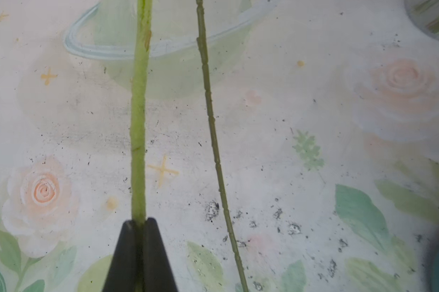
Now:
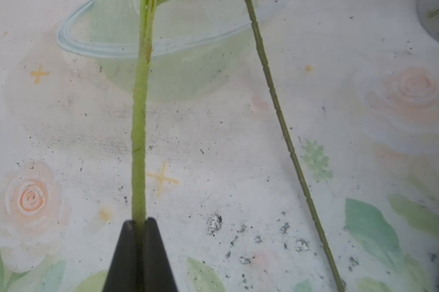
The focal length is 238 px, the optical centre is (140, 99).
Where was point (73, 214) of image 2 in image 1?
[82, 204]
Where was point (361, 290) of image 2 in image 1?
[350, 269]
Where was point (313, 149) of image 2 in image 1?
[304, 139]
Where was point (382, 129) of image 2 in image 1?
[371, 118]
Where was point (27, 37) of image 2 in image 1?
[37, 43]
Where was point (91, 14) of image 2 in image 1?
[95, 20]
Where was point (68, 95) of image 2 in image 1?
[75, 95]
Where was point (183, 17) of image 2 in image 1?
[180, 19]
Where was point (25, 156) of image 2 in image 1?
[38, 152]
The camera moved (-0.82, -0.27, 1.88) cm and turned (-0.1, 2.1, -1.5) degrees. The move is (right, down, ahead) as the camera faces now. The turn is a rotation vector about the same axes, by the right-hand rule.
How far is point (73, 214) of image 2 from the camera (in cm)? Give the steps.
Same point in image 1: (82, 204)
Lens distortion: small, but non-square pixels can throw off triangulation
Depth ≈ 23.8 cm
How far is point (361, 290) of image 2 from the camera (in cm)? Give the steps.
Same point in image 1: (350, 269)
Lens distortion: small, but non-square pixels can throw off triangulation
Depth ≈ 18.4 cm
